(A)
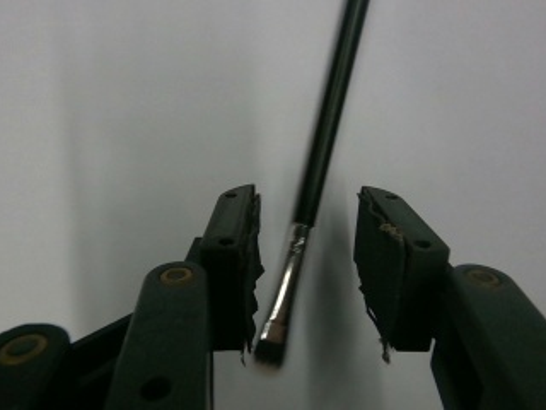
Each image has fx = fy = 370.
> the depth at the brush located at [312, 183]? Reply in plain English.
Looking through the camera, the brush located at [312, 183] is about 12.3 cm away.
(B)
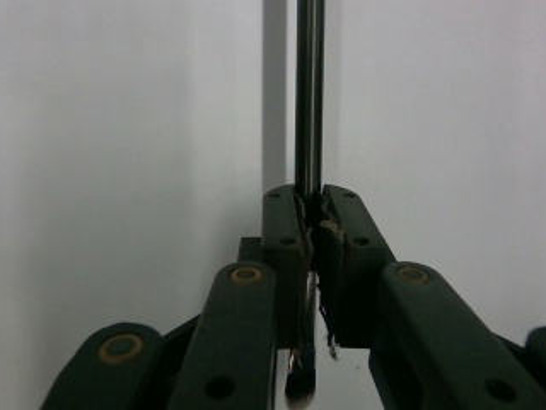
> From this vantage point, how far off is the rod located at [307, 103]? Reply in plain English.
As far as I can tell, the rod located at [307, 103] is 8.9 cm from the camera.
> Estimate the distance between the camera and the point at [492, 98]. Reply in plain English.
The point at [492, 98] appears at a camera distance of 12.9 cm.
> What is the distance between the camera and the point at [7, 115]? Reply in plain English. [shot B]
The camera's distance to the point at [7, 115] comes out to 11.9 cm.
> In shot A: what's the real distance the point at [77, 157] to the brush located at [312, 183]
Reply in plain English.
The distance from the point at [77, 157] to the brush located at [312, 183] is 8.8 cm.
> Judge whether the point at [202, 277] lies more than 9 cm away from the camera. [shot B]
yes
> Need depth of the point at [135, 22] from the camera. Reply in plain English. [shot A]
The estimated depth of the point at [135, 22] from the camera is 13.3 cm.
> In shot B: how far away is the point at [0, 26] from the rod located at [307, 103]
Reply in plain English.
Taking depth into account, the rod located at [307, 103] and the point at [0, 26] are 10.5 cm apart.
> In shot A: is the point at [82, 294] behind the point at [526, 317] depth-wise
yes
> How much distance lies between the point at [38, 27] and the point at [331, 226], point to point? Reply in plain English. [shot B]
The real-world distance between the point at [38, 27] and the point at [331, 226] is approximately 11.3 cm.
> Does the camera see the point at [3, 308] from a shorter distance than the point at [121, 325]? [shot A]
no
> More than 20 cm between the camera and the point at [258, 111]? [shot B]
no
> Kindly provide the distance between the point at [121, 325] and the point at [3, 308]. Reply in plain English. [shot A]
The real-world distance between the point at [121, 325] and the point at [3, 308] is approximately 10.7 cm.
